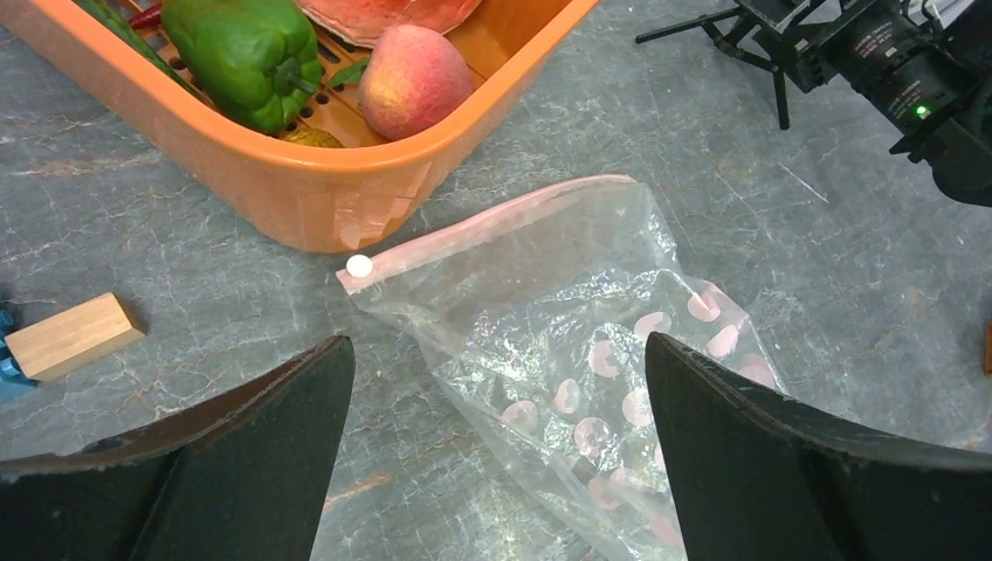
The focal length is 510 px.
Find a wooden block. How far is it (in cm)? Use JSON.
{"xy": [74, 338], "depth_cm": 26.2}
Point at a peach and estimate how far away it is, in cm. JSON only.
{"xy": [414, 87], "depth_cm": 30.0}
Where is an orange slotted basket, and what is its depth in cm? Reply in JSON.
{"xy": [322, 198], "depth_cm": 21.8}
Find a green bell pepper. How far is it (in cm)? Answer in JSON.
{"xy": [242, 40], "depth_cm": 27.6}
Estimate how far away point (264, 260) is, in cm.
32.7
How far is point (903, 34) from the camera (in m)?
0.406
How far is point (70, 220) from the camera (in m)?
0.299
